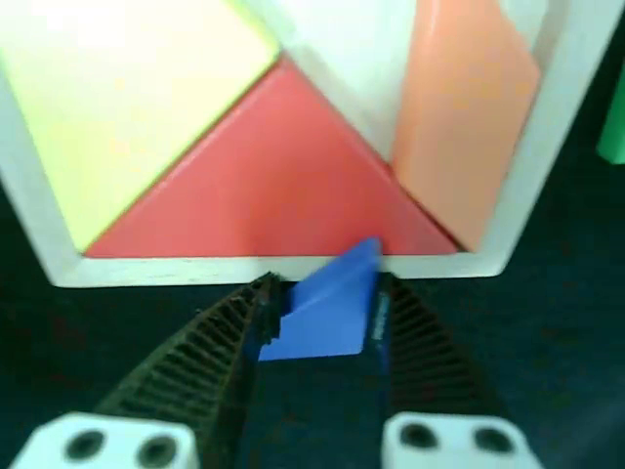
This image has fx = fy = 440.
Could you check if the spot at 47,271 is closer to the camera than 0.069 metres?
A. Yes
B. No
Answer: B
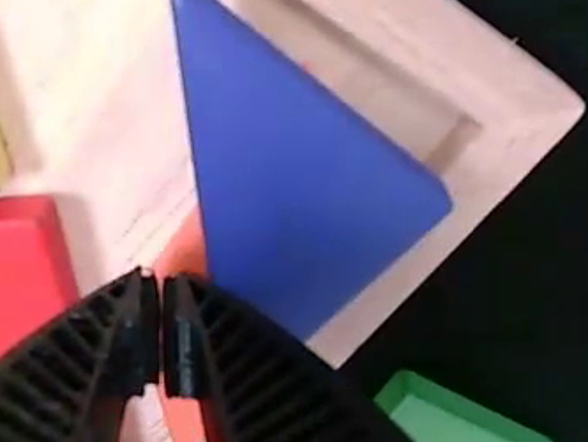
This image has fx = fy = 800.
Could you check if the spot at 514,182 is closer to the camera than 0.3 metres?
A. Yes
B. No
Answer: A
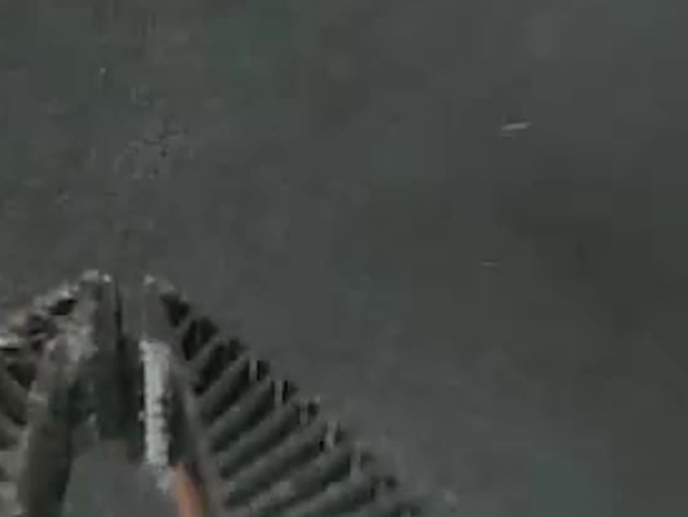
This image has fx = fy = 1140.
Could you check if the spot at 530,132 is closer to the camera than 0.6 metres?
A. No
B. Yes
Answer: B
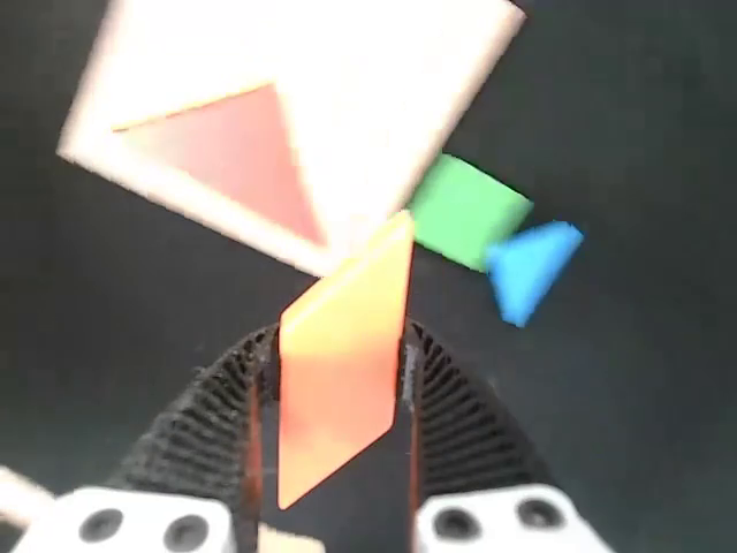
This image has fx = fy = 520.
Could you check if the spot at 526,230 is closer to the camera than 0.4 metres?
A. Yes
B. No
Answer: A
